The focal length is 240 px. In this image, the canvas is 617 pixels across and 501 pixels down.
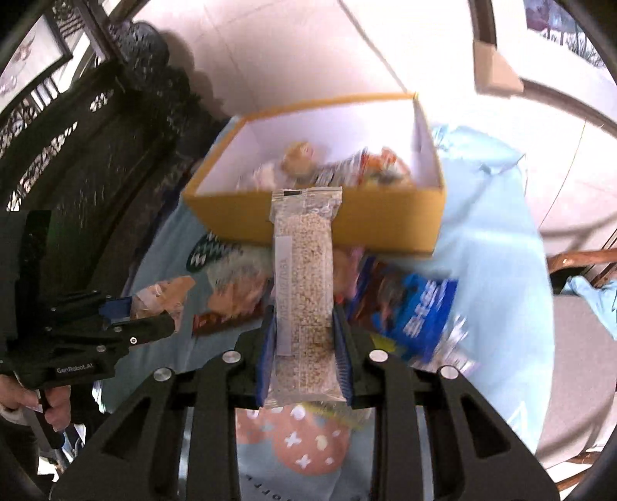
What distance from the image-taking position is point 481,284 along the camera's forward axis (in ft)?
0.753

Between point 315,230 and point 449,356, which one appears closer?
point 315,230

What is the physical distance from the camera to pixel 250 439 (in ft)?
0.705

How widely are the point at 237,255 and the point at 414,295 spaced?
255mm

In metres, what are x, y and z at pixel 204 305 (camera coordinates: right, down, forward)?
(-0.159, 0.083, 0.343)

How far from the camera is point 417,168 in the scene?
0.349m

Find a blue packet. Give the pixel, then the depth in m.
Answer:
[420,308], 0.214 m

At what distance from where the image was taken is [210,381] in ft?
0.204

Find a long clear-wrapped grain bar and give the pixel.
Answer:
(304,285)

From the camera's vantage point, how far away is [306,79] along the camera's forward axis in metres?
0.391

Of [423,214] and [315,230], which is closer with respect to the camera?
[315,230]

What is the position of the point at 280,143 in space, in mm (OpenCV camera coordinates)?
(-52, -223, 446)

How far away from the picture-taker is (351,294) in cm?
24.3

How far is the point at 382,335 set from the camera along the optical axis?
0.225 metres

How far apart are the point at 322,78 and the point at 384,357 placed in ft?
1.612

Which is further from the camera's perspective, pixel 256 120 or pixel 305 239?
pixel 256 120

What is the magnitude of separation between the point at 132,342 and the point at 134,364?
0.310 metres

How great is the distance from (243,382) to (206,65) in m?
0.600

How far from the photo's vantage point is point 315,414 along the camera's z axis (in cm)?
21.7
